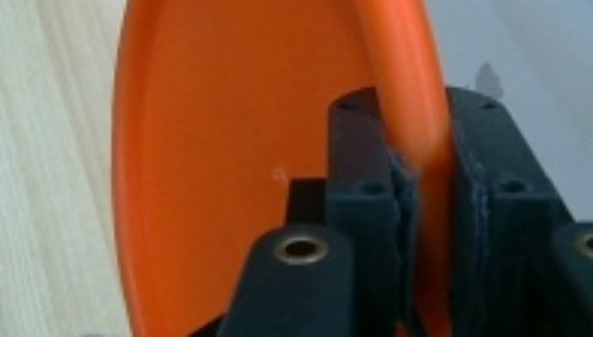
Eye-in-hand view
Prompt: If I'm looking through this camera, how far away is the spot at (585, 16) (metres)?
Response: That's 0.227 m.

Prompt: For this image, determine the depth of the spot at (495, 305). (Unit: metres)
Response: It's about 0.079 m away.

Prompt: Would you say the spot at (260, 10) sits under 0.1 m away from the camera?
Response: No

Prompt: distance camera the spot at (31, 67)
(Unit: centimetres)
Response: Somewhere near 33.8 cm.

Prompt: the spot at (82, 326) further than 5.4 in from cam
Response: Yes

